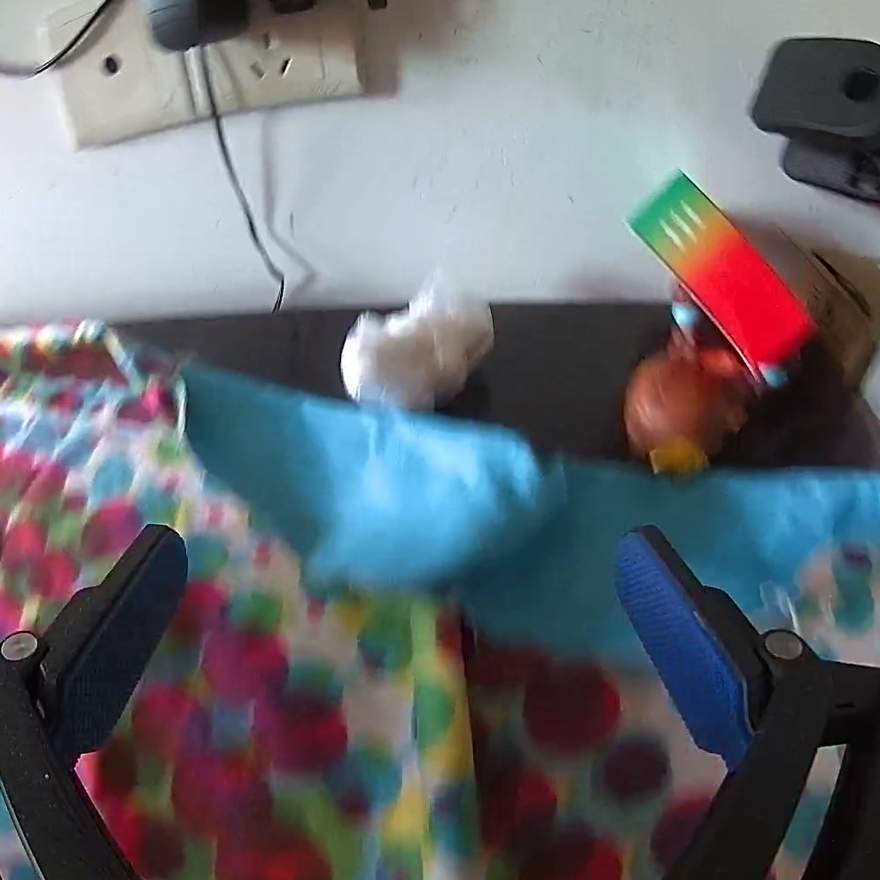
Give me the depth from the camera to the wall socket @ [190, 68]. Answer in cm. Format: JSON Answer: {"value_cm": 22.0}
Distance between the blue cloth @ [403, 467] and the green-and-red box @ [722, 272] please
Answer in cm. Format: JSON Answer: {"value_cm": 13.4}
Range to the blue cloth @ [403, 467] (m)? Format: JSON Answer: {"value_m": 0.197}
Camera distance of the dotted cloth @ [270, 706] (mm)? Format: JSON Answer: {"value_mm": 147}
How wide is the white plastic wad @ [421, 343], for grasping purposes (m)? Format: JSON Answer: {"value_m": 0.042}
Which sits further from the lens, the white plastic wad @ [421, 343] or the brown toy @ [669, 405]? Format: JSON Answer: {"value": "white plastic wad"}
